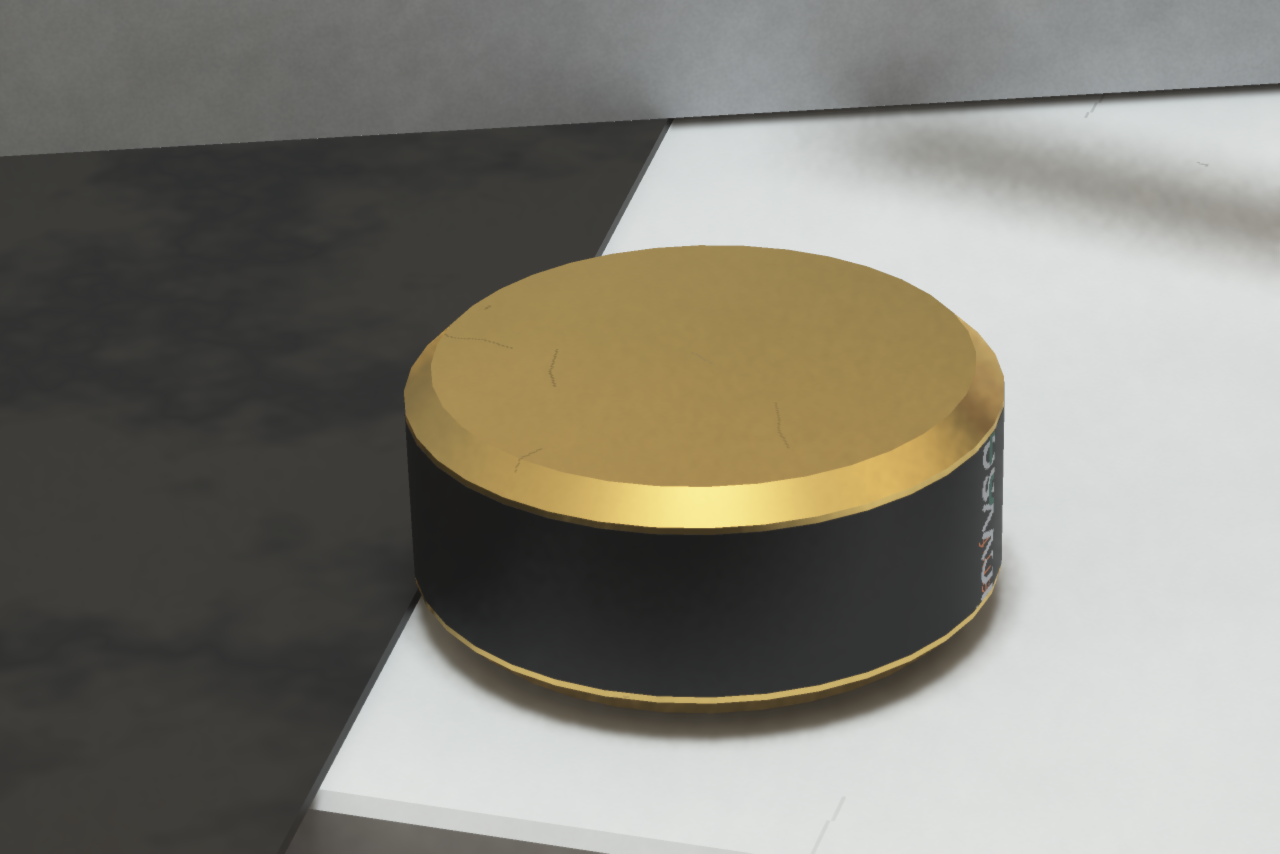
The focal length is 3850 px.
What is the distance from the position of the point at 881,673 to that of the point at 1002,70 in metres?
0.215

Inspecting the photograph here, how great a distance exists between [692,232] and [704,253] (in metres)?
0.097

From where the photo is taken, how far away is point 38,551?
571 millimetres

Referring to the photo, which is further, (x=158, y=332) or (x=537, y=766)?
(x=158, y=332)

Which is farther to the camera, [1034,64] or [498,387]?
[1034,64]

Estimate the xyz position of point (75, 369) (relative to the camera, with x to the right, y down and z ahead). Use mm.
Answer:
(-92, -9, 625)

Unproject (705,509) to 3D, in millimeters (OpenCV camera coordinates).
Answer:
(9, 11, 508)

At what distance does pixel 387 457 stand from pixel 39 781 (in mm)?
100

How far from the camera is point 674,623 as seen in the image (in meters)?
0.514

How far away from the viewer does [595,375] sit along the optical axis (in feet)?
1.769

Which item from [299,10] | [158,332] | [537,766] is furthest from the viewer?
[299,10]

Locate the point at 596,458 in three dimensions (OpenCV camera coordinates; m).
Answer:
(-0.006, 0.004, 0.517)

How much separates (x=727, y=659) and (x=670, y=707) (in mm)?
12

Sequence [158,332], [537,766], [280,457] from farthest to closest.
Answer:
[158,332] → [280,457] → [537,766]

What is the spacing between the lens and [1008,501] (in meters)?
0.581

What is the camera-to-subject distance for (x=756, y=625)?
0.514 m

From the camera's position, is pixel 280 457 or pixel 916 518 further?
pixel 280 457

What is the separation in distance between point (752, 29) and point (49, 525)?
0.622ft

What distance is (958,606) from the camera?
20.98 inches

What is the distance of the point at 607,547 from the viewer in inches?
20.12

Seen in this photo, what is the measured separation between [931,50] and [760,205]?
0.175 ft

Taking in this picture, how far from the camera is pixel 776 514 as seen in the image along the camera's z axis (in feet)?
1.668

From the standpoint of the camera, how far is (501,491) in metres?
0.517
